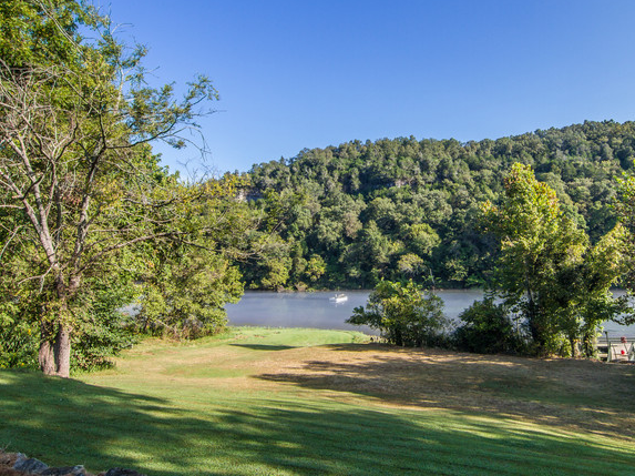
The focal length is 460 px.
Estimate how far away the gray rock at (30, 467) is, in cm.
410.2
